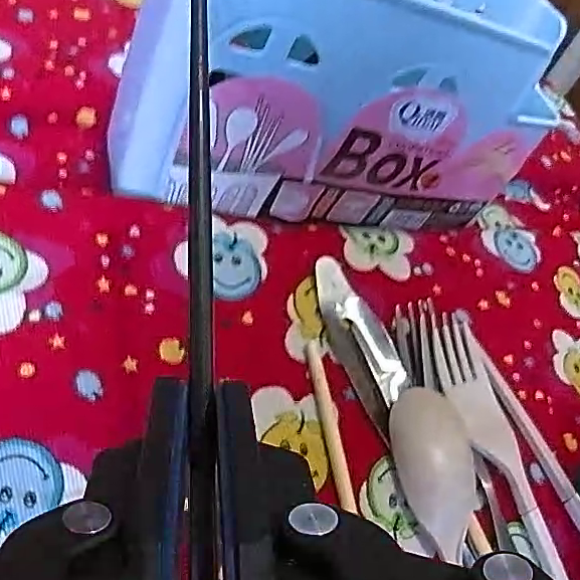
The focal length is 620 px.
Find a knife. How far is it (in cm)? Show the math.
Position in the image: (357, 338)
Edge pixels: (315, 265), (394, 401)
Size in the image = sqrt((394 - 315)^2 + (401 - 265)^2) = 157 px
Actual size ≈ 5.9 cm
Distance from the camera = focal length * actual size / size in the image = 620 * 5.9 / 157 = 23.3 cm
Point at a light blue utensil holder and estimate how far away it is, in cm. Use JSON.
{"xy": [334, 47], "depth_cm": 19.4}
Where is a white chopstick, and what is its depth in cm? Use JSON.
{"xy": [530, 433], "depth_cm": 21.3}
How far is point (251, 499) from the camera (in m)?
0.084
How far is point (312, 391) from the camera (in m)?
0.205
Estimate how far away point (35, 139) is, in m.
0.258
